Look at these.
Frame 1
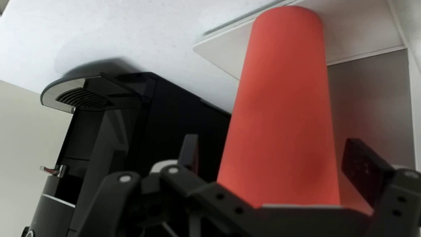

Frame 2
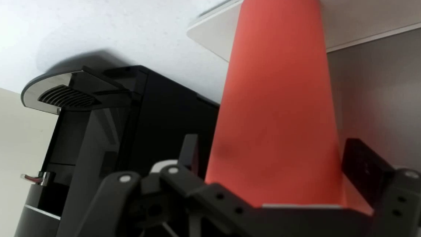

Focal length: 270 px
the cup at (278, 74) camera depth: 156 mm
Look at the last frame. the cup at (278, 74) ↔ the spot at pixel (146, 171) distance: 246 mm
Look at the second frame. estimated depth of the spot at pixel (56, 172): 443 mm
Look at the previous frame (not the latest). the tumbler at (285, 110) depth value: 169 mm
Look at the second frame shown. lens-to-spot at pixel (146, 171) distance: 349 mm
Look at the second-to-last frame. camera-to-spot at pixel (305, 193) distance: 148 mm
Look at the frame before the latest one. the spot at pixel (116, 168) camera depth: 365 mm
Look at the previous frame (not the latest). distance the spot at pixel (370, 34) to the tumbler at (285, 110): 119 mm
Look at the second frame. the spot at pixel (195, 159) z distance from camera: 138 mm
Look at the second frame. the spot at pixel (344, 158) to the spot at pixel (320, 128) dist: 27 mm
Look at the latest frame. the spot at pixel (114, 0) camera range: 253 mm
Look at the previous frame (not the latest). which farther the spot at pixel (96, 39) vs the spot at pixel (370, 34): the spot at pixel (96, 39)
